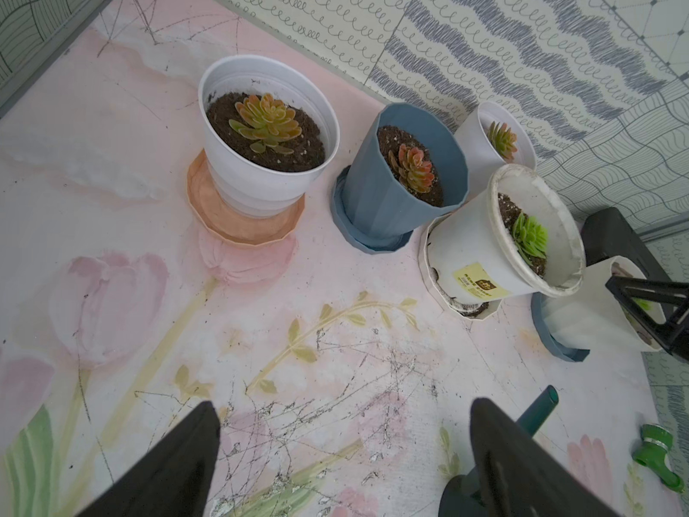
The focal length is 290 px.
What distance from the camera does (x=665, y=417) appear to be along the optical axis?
2.102ft

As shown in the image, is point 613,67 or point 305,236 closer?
point 305,236

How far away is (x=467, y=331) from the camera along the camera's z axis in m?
0.44

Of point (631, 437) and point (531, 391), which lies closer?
point (531, 391)

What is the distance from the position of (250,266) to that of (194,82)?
0.24 meters

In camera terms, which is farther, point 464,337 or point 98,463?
point 464,337

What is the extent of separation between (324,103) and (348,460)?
35.6 centimetres

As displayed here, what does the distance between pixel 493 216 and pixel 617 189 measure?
567mm

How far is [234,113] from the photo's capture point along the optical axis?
28.6 centimetres

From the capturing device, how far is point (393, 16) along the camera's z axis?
1.453 feet

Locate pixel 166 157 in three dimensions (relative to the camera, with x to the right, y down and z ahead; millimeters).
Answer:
(-204, -108, 330)

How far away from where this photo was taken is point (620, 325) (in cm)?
43.4

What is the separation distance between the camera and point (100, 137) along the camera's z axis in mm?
306

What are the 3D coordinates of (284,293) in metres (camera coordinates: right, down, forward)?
(-0.071, 0.038, 0.341)

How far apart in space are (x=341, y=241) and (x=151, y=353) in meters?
0.24

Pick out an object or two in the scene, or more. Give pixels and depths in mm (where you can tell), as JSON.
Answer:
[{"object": "small white pot", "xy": [473, 152]}, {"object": "peach saucer", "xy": [245, 228], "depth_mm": 341}, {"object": "blue pot", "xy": [384, 197], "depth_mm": 318}, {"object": "floral mat", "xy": [71, 223], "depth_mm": 273}]

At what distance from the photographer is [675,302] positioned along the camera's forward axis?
294 mm

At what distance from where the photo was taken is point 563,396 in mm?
494
